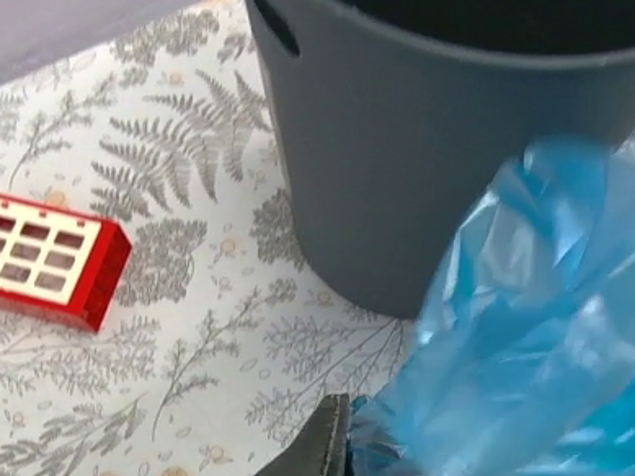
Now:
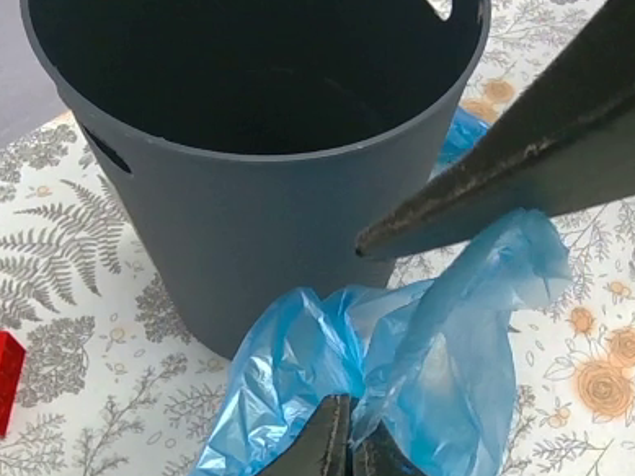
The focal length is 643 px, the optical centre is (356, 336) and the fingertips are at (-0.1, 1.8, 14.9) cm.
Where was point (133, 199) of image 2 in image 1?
[290, 92]
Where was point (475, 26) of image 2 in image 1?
out of view
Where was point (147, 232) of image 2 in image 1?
[296, 135]
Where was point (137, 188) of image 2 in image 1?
[301, 77]
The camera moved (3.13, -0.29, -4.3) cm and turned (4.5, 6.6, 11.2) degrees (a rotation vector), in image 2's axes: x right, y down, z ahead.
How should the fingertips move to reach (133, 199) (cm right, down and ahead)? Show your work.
Match in image 1: (290, 92)
Lens distortion: small
Corrected for the turn = (290, 92) rotated by (-4.5, -6.6, -11.2) degrees = (175, 168)
Disparity in x = 175 - 133 = 42 px
Pixels from centre = 175 - 356 = -181 px
Depth = (focal length × move right - pixels from centre × move ahead) / disparity = (643 × 3.13 - (-181) × (-4.3)) / 42 = (2012.59 - 778.3) / 42 = 1234.29 / 42 = 29.4 cm
Right of the camera = (x - centre x) × depth / focal length = (133 - 356) × 29.4 / 643 = -10.2 cm
Down from the camera = (y - centre y) × depth / focal length = (199 - 336) × 29.4 / 643 = -6.3 cm
From the fingertips = (right, down, depth) - fingertips = (-10.2, -6.3, 29.4) - (-0.1, 1.8, 14.9) = (-10.1, -8.1, 14.5) cm
Between the fingers? no
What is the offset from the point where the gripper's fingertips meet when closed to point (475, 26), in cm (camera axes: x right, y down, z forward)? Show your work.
Match in image 1: out of view, so can't triangulate
Estimated depth ≈ 27.2 cm
Right of the camera ≈ 5.1 cm
Down from the camera ≈ -13.3 cm
From the fingertips = (right, down, depth) - fingertips = (5.1, -13.3, 27.2) - (-0.1, 1.8, 14.9) = (5.2, -15.1, 12.3) cm
Between the fingers? no
